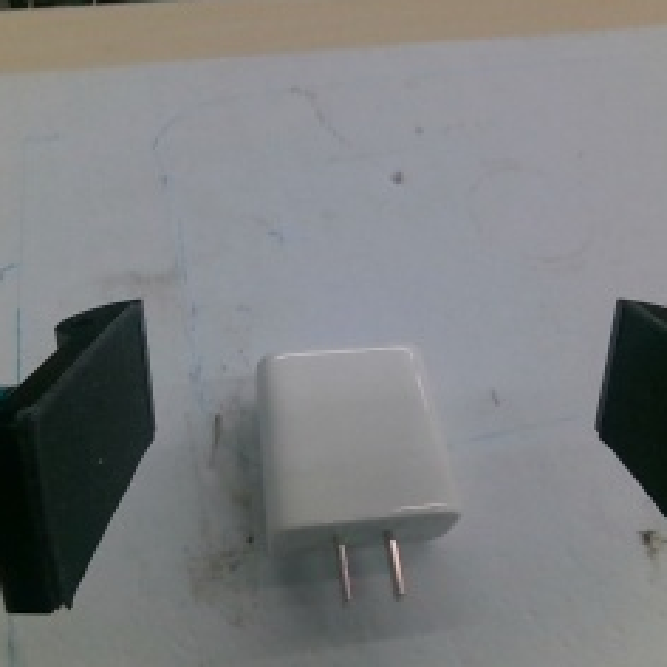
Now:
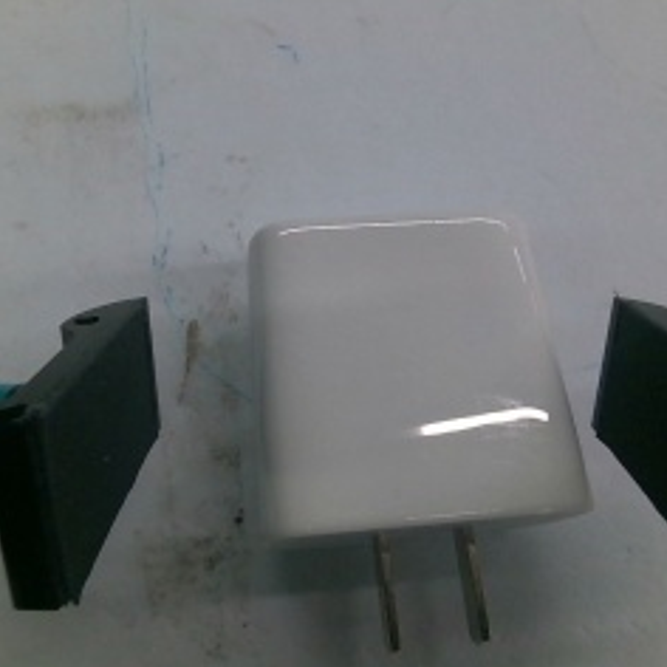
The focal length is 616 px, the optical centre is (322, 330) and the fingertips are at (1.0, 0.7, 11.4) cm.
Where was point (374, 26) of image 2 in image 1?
[334, 219]
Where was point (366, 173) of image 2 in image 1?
[329, 317]
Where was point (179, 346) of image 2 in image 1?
[209, 431]
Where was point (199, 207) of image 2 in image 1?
[219, 341]
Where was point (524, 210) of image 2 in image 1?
[431, 341]
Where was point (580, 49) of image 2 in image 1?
[470, 231]
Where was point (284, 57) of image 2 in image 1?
[273, 240]
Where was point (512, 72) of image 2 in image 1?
[426, 247]
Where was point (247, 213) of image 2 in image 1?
[251, 345]
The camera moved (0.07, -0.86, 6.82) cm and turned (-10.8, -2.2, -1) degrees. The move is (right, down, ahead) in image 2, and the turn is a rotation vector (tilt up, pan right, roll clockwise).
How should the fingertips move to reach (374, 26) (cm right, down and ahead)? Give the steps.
Same point in image 1: (334, 219)
Lens distortion: small
With the camera's turn undone = (334, 219) rotated by (10.8, 2.2, 1) degrees = (362, 94)
Disparity in y = 94 − 26 = 68 px
Pixels from centre = 94 − 330 = -236 px
Depth = (focal length × move down − pixels from centre × move ahead) ÷ disparity = (616 × (-0.86) − (-236) × 6.82) ÷ 68 = (-529.76 − (-1609.52)) ÷ 68 = 1079.76 ÷ 68 = 15.9 cm
Right of the camera = (x − centre x) × depth ÷ focal length = (374 − 322) × 15.9 ÷ 616 = 1.3 cm
Down from the camera = (y − centre y) × depth ÷ focal length = (26 − 330) × 15.9 ÷ 616 = -7.8 cm
Offset = (right, down, depth) − fingertips = (1.3, -7.8, 15.9) − (1.0, 0.7, 11.4) = (0.3, -8.5, 4.5) cm
If I closed now, would that point be between the fingertips? no
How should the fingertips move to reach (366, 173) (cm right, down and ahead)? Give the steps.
Same point in image 1: (329, 317)
Lens distortion: small
With the camera's turn undone = (329, 317) rotated by (10.8, 2.2, 1) degrees = (354, 199)
Disparity in y = 199 − 173 = 26 px
Pixels from centre = 199 − 330 = -131 px
Depth = (focal length × move down − pixels from centre × move ahead) ÷ disparity = (616 × (-0.86) − (-131) × 6.82) ÷ 26 = (-529.76 − (-893.42)) ÷ 26 = 363.66 ÷ 26 = 14.0 cm
Right of the camera = (x − centre x) × depth ÷ focal length = (366 − 322) × 14.0 ÷ 616 = 1.0 cm
Down from the camera = (y − centre y) × depth ÷ focal length = (173 − 330) × 14.0 ÷ 616 = -3.6 cm
Offset = (right, down, depth) − fingertips = (1.0, -3.6, 14.0) − (1.0, 0.7, 11.4) = (0.0, -4.3, 2.6) cm
If I closed now, would that point be between the fingertips? no
